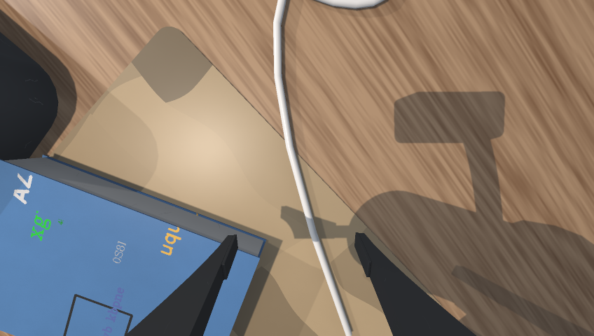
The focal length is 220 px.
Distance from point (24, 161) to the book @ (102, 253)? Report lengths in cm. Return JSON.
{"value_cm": 9.1}
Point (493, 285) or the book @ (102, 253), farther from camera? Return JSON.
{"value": "point (493, 285)"}
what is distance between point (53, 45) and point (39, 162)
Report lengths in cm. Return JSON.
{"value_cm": 9.0}
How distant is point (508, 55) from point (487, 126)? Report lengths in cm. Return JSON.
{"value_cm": 5.2}
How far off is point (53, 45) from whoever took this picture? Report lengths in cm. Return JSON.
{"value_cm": 17.2}
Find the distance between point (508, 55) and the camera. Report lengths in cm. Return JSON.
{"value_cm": 16.5}
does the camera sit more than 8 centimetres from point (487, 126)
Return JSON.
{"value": true}
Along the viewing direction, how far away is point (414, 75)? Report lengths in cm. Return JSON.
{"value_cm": 16.8}
